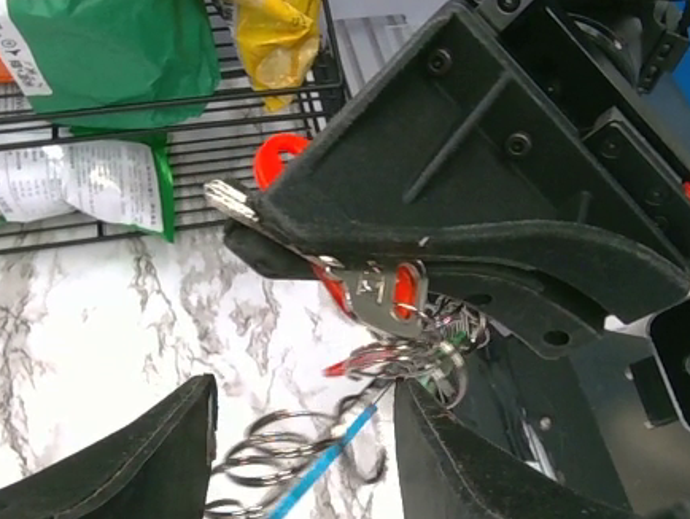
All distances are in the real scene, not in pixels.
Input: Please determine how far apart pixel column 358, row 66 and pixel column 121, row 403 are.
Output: 43.8 cm
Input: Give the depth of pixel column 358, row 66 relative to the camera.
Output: 70.8 cm
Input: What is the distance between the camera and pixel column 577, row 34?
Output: 17.2 cm
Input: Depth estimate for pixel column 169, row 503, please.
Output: 10.1 cm
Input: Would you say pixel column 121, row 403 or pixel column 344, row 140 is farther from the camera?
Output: Pixel column 121, row 403
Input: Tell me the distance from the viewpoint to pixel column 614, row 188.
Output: 16.5 cm
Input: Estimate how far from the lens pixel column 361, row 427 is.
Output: 50.8 cm
